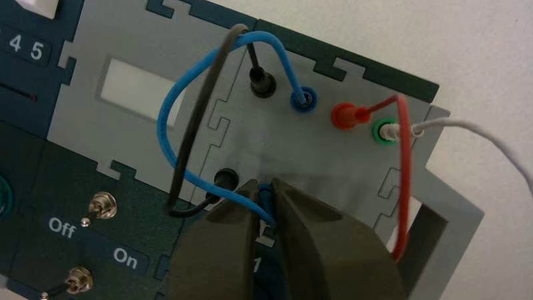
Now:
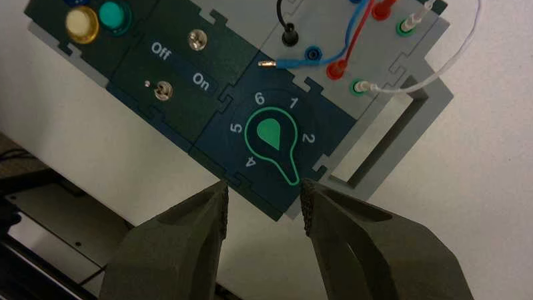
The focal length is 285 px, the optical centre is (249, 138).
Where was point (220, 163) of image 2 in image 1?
out of view
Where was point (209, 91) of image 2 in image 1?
[140, 269]
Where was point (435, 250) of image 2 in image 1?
on the gripper
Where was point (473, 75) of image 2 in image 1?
[487, 124]
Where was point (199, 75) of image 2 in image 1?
[120, 251]
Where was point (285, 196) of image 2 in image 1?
out of view
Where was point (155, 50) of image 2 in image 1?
[55, 228]
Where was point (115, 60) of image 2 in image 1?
[8, 250]
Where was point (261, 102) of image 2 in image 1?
hidden
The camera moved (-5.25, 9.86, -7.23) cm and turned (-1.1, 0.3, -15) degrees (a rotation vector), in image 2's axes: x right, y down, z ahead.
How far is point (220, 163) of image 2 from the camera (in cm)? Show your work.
In image 1: out of view, so can't triangulate
Depth by eye ≈ 25.2 cm
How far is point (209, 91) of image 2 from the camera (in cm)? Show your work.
In image 1: (140, 269)
Lens distortion: small
Corrected for the turn = (140, 269) rotated by (1.1, -0.3, 15) degrees = (110, 230)
Shift in y = 230 - 91 = 139 px
Pixels from centre = 230 - 138 = 92 px
Depth = (focal length · move down - pixels from centre · move ahead) / shift = (285 · 9.86 - 92 · (-7.23)) / 139 = (2810.1 - (-665.16)) / 139 = 3475.26 / 139 = 25.0 cm
